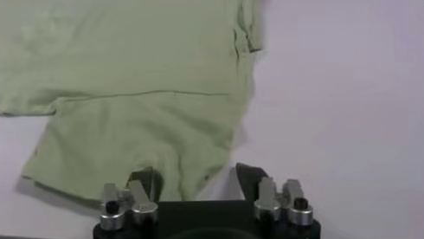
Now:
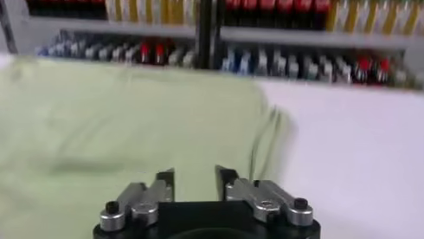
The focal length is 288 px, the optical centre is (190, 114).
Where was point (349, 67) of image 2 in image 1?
out of view
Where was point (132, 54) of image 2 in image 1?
out of view
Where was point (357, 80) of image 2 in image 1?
out of view
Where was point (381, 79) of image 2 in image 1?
out of view
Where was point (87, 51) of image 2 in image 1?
out of view
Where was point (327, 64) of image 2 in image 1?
out of view
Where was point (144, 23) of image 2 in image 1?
out of view
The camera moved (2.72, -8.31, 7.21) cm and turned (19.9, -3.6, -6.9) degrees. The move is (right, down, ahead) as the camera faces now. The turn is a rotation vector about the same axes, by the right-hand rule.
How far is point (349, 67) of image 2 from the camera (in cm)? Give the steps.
Match in image 1: out of view, so can't triangulate
Depth by eye ~ 123.3 cm
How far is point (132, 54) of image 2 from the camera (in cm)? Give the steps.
Match in image 1: out of view, so can't triangulate
Depth by eye ~ 139.9 cm
